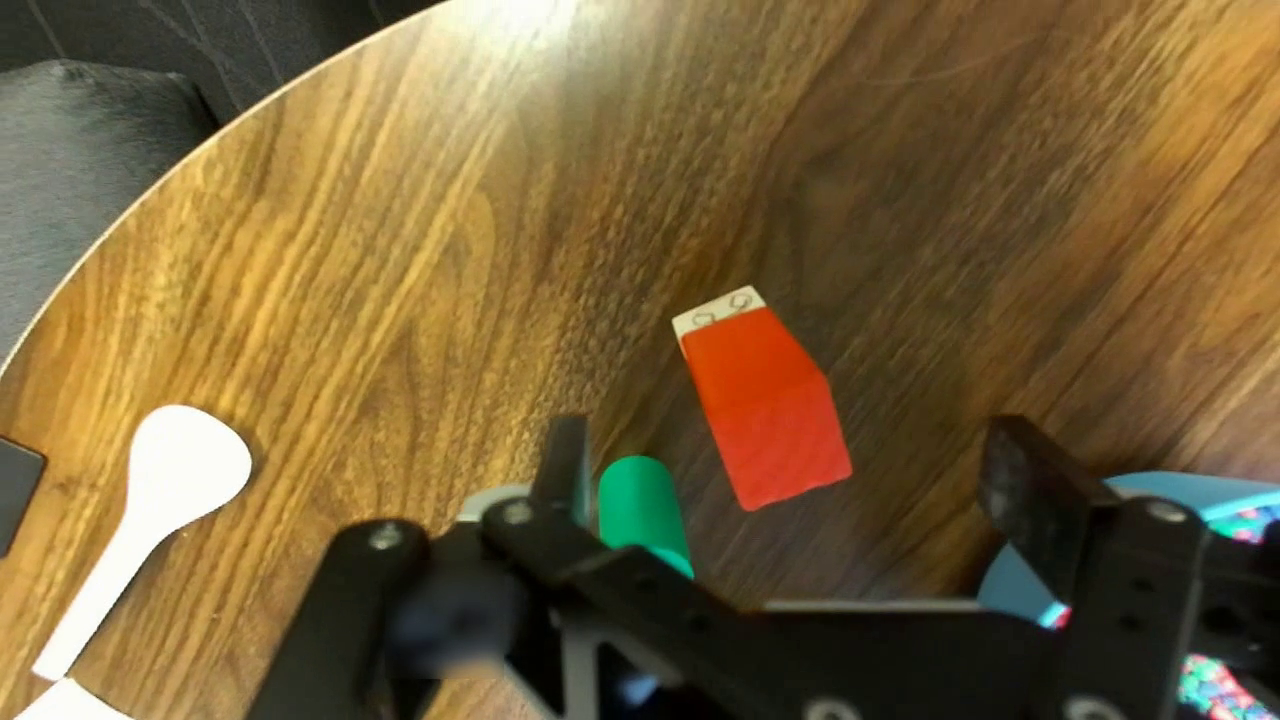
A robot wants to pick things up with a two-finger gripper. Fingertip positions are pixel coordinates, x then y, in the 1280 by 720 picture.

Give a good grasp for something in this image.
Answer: [[96, 505], [207, 549]]

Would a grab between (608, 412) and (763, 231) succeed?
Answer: No

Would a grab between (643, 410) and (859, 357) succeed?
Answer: Yes

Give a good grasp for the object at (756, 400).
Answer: [[667, 428], [845, 365]]

